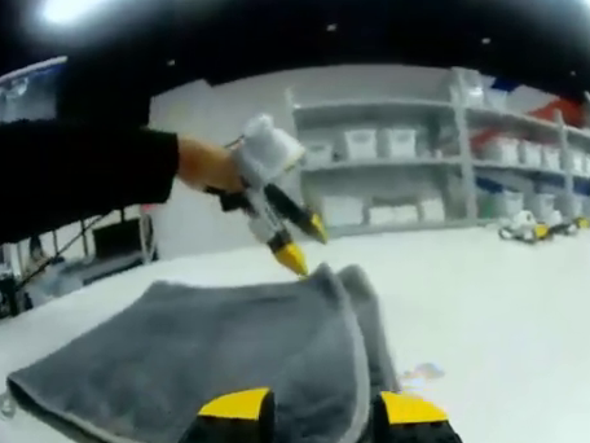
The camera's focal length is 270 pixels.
### what is distance between the surface at <414, 198> and the surface at <175, 251>
Report lengths in meters. Leave out the unit.
2.64

### what is distance between the surface at <300, 378> and the surface at <320, 121>
Report lengths in meters. Leave out the unit.
2.68

### what is distance between the surface at <465, 429> and the surface at <225, 389>
Report lengths in meters. Leave out the unit.
0.15

### Say the depth of the surface at <414, 198>. Report lengths in meters. Leave out the unit.
2.71

### Would you say the surface at <465, 429> or the surface at <387, 87> is farther from the camera?
surface at <387, 87>

### Give the depth of the surface at <225, 389> relative to the camera. Report lengths in meters. Leave out the unit.
0.16

### The surface at <320, 121> is how far from the camera in meters? Leave out the unit.
2.59

### Please identify which of the surface at <175, 251> and the surface at <300, 378> is nearest the camera.
surface at <300, 378>

